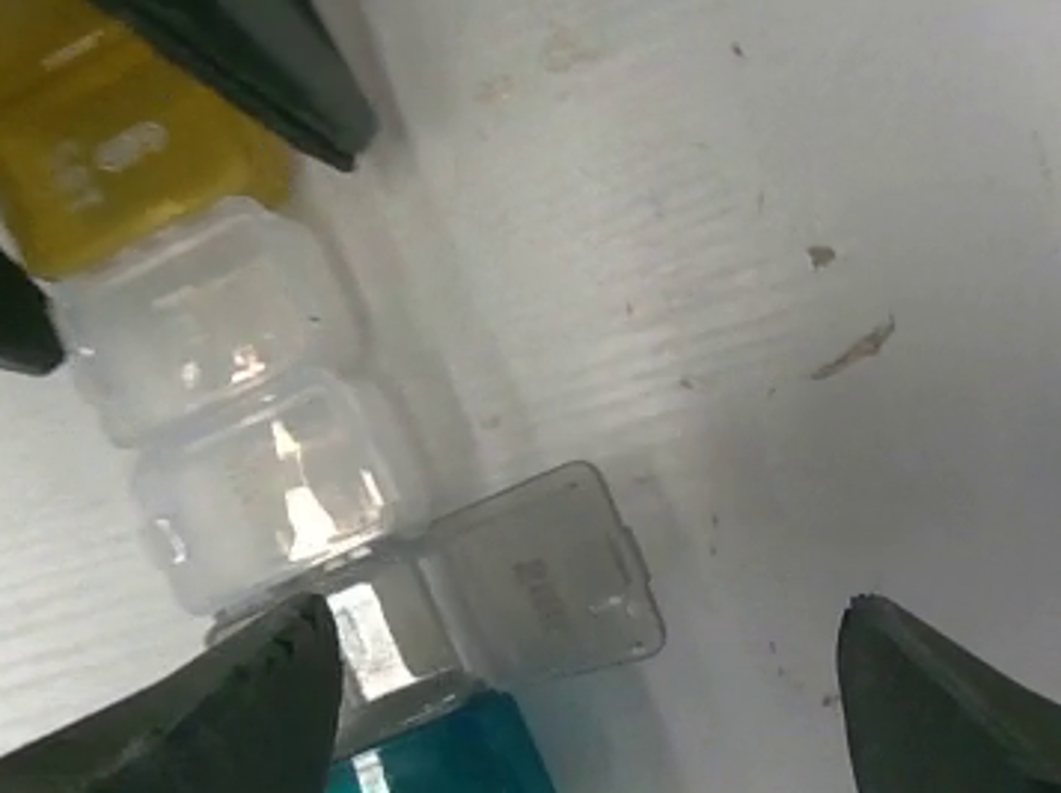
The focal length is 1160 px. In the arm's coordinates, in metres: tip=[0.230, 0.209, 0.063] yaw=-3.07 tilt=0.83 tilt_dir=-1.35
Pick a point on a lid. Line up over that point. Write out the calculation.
Lid: pixel (533, 571)
Going straight down, the gripper lands at: (615, 594)
Gap right in the image ≈ -0.013 m
Gap up in the image ≈ 0.003 m
Image right, in the arm's axes = (cos(yaw), sin(yaw)) = (cos(-3.07), sin(-3.07)) = (-0.997, -0.072)
Image up, in the arm's axes = (-sin(yaw), cos(yaw)) = (0.072, -0.997)
Move = gap right × image right + gap up × image up = -0.013 × (-0.997, -0.072) + 0.003 × (0.072, -0.997) = (0.013, -0.002) m
Goal = tip + move = (0.230, 0.209) + (0.013, -0.002) = (0.243, 0.207) m
Distance to move = √(0.013² + (-0.002)²) = 0.013 m
Already lined up (within 0.02 m)? 0.013 < 0.02, so yes
